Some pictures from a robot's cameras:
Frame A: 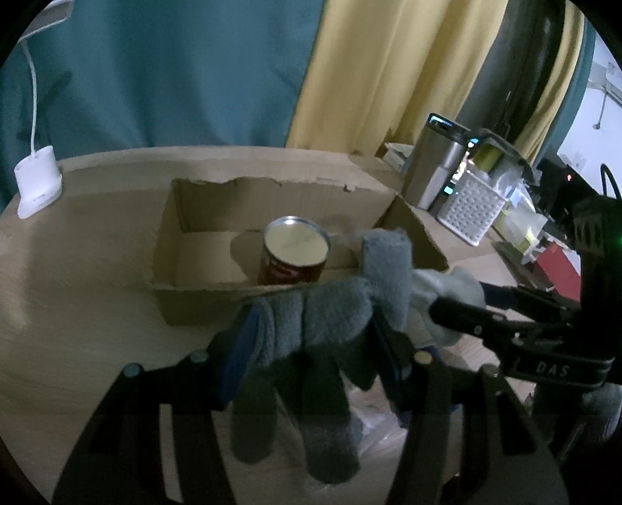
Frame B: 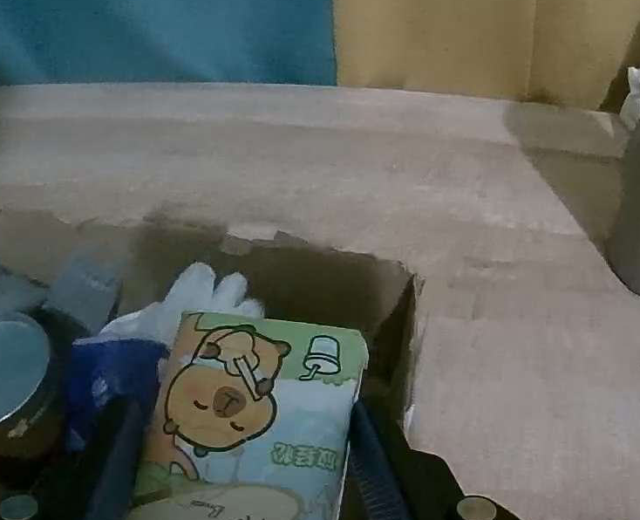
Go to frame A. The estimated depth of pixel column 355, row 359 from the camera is 10.1 centimeters.
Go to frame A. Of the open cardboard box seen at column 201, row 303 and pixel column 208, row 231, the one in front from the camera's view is the open cardboard box seen at column 201, row 303.
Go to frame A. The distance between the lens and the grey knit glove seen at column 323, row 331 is 10.5 centimeters.
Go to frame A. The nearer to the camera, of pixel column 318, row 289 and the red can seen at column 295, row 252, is pixel column 318, row 289.
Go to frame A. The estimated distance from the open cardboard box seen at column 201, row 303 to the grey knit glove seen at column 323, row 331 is 9.0 centimeters.
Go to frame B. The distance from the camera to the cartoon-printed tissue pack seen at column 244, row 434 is 10.9 centimeters.
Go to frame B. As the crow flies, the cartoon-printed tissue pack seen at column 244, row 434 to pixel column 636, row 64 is 48.2 centimeters.
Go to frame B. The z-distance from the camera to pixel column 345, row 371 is 11.9 centimeters.
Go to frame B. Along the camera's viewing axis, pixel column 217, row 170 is 35.9 centimeters out.
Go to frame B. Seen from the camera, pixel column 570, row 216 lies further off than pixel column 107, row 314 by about 9.2 centimeters.
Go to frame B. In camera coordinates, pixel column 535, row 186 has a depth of 34.1 centimeters.
